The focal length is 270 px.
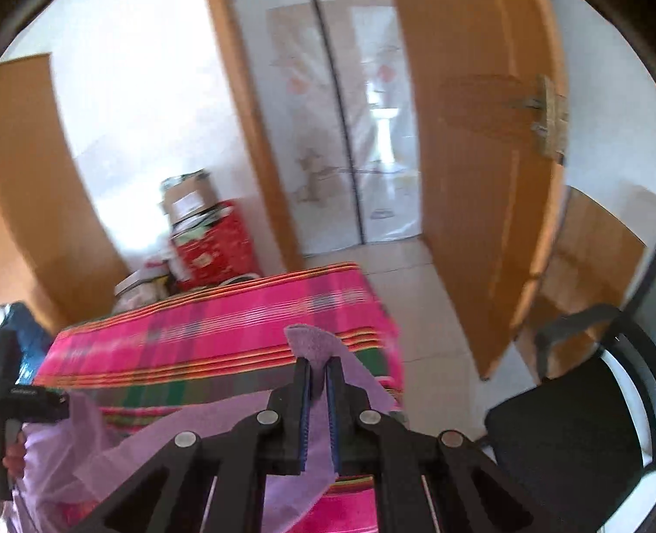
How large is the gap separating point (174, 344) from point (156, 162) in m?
1.07

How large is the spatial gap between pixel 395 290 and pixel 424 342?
13.75 inches

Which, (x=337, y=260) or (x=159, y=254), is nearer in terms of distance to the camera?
(x=159, y=254)

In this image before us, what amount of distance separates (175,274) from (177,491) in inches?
52.37

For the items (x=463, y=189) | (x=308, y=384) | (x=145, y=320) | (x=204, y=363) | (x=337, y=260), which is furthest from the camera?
(x=337, y=260)

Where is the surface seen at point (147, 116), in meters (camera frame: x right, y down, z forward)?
(-0.787, -0.703, 0.851)

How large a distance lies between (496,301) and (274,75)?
136.4cm

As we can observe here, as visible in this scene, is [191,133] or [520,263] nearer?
[520,263]

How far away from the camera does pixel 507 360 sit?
850mm

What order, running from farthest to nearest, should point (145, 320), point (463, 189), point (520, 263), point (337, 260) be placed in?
point (337, 260) > point (463, 189) > point (520, 263) > point (145, 320)

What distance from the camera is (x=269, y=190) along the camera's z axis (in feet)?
3.78

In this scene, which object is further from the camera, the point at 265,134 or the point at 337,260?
the point at 337,260

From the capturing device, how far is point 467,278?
0.94m

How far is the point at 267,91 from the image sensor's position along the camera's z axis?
1100mm

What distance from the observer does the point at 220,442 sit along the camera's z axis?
6.1 centimetres

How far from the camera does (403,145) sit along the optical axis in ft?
4.41

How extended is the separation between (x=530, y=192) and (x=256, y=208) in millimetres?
1079

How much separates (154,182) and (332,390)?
4.388ft

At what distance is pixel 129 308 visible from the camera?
1013 mm

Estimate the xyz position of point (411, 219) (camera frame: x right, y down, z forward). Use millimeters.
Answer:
(522, -301, 1610)

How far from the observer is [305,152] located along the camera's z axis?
1.32 meters

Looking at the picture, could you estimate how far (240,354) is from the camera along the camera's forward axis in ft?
0.95

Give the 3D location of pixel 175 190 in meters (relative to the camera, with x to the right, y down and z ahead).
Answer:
(-0.645, -0.343, 0.981)
